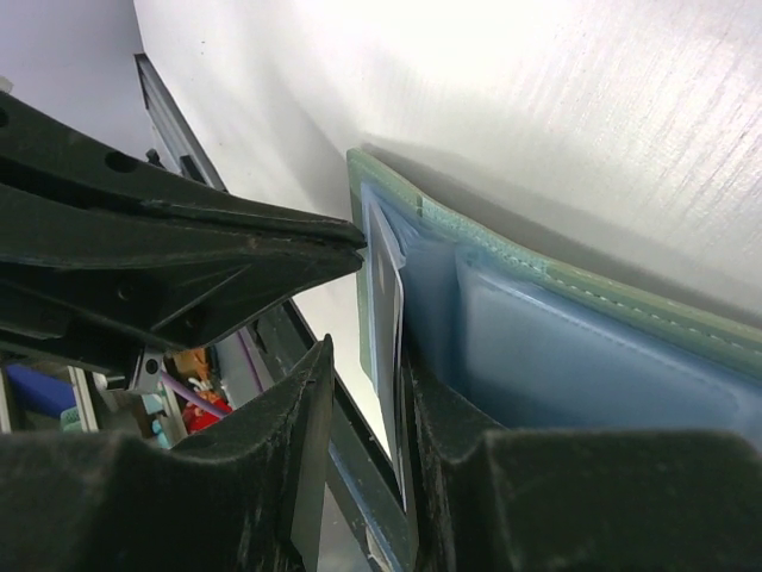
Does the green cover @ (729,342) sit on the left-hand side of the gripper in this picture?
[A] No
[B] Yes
[A] No
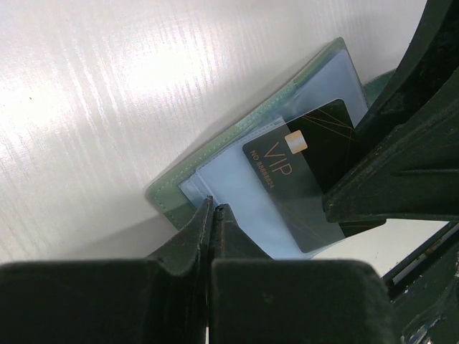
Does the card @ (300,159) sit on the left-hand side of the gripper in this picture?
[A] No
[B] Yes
[A] No
